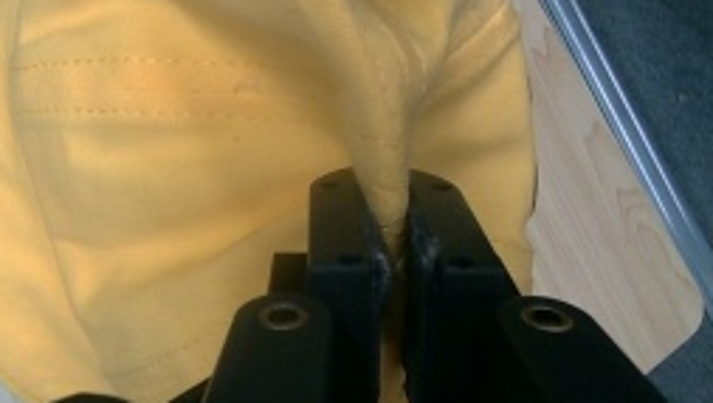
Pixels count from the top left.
> Figure out the depth difference between point (331, 201) and the closer point (553, 362)
(in inches) Answer in JSON.
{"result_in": 1.3}
> Please tell me the depth of point (356, 181) as seen from the camera. (in inches) Answer in JSON.
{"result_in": 4.3}
> How far off is point (257, 373) from whoever took this picture, in inches? Answer in JSON.
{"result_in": 2.5}
> Check whether the distance from the camera to point (198, 181) is below 9 in. Answer in JSON.
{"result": true}
